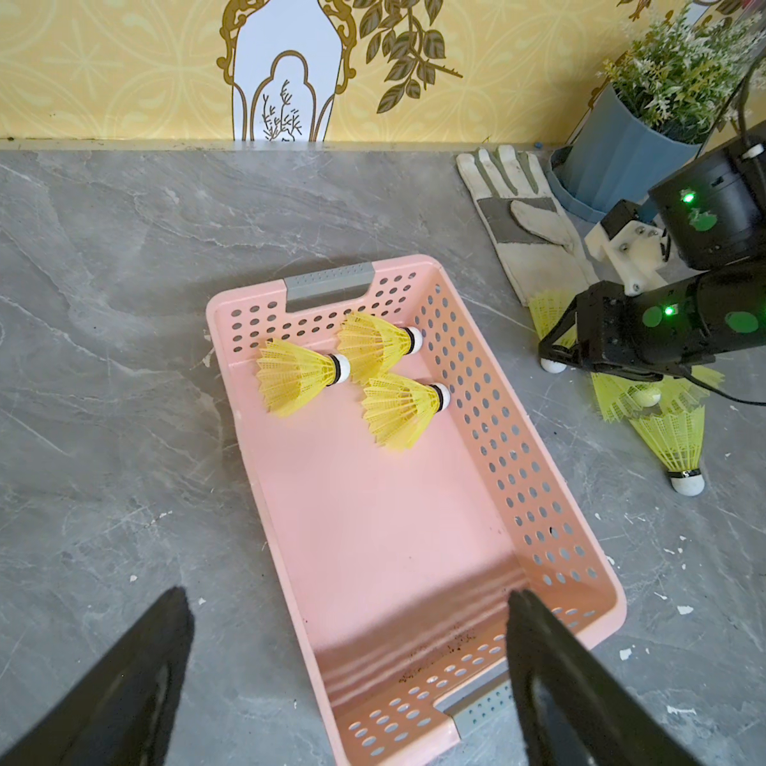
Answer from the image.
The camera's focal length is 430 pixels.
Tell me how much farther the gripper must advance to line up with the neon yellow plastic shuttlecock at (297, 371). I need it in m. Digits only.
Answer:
0.244
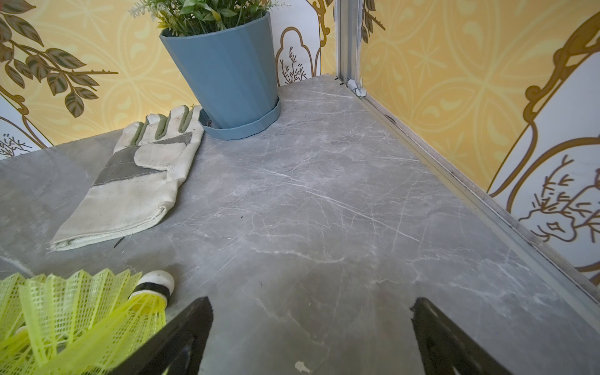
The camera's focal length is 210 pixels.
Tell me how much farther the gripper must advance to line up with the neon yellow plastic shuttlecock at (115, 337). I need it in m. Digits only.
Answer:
0.010
